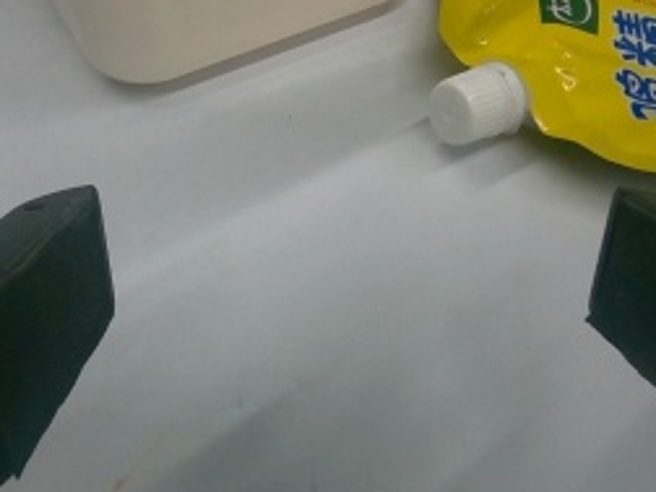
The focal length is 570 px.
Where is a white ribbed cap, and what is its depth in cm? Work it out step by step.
Position in the image: (472, 105)
Edges: (430, 115), (526, 91)
Size in pixels = sqrt((526 - 430)^2 + (115 - 91)^2) = 99 px
True size: about 2.8 cm
Depth = focal length * true size / size in pixels = 570 * 2.8 / 99 = 16.1 cm
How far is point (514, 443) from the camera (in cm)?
12.2
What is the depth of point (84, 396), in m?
0.127
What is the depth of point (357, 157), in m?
0.175
